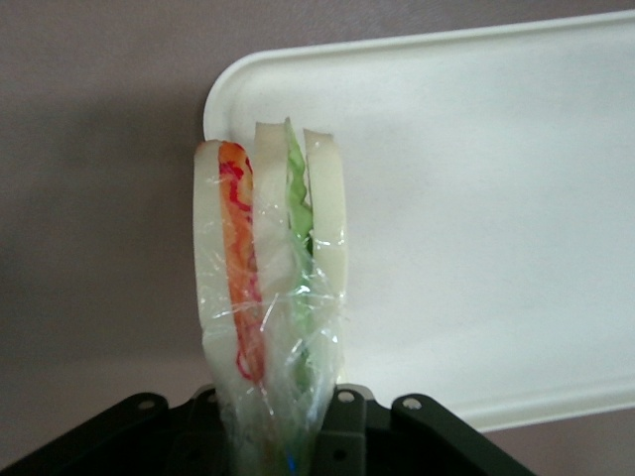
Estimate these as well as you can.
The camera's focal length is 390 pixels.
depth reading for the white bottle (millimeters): can't see any white bottle
